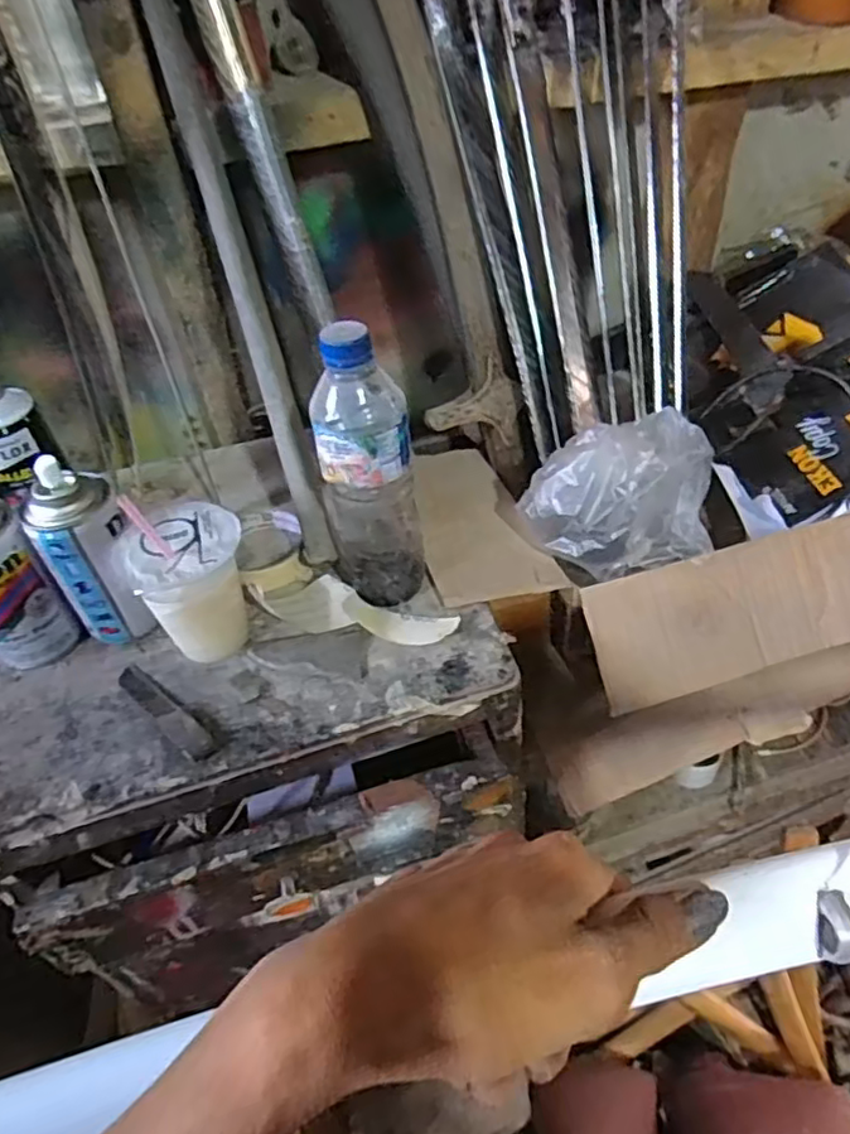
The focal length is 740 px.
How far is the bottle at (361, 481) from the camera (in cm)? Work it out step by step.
Edges: (347, 320), (381, 606)
True size ≈ 21.1 cm
Size in pixels = √((381 - 347)² + (606 - 320)²) = 288 px
Distance = focal length × true size / size in pixels = 740 × 21.1 / 288 = 54.2 cm
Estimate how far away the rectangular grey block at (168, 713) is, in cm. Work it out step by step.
Edges: (120, 673), (211, 755)
True size ≈ 9.0 cm
Size in pixels = √((211 - 120)² + (755 - 673)²) = 122 px
Distance = focal length × true size / size in pixels = 740 × 9.0 / 122 = 54.6 cm
